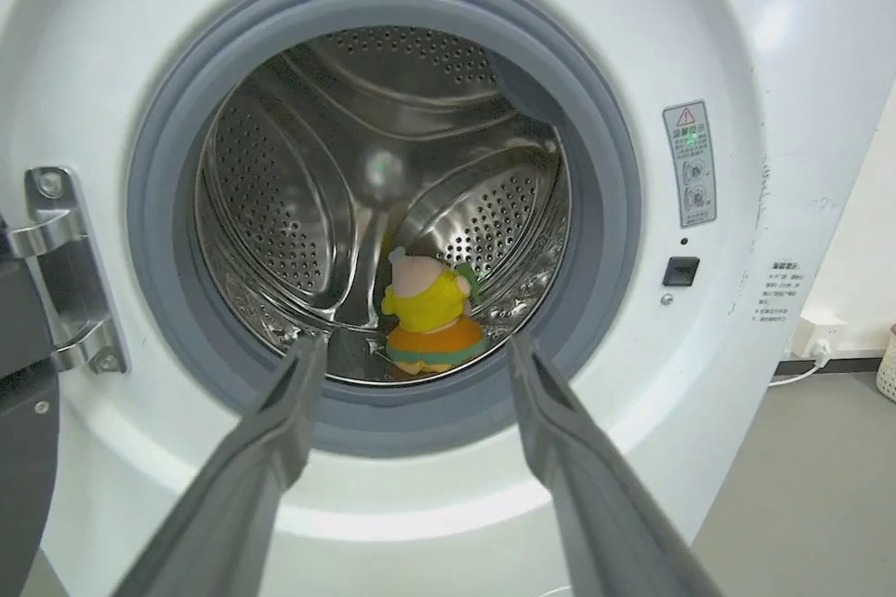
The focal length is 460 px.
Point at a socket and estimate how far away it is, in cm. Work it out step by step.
Pixel: (821, 326)
Opposite edges: (810, 357), (827, 311)
Span in pixels = sqrt((827 - 810)^2 + (357 - 311)^2) = 49 px
Actual span ≈ 11.3 cm
Distance from the camera = focal length * actual span / span in pixels = 460 * 11.3 / 49 = 106.1 cm
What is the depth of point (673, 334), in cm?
35.2
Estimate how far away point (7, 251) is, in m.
0.242
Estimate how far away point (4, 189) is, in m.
0.256
